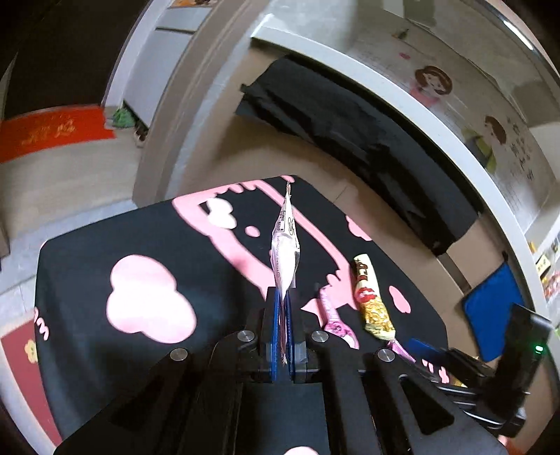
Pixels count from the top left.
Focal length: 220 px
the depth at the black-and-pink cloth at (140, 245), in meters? 0.176 meters
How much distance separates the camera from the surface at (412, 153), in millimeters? 374 millimeters
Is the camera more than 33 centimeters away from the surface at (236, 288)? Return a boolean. false
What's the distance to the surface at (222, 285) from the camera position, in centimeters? 20.2 centimeters
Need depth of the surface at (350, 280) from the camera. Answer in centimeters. 32.9 centimeters
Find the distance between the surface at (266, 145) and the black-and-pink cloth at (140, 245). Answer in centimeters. 47.3 centimeters
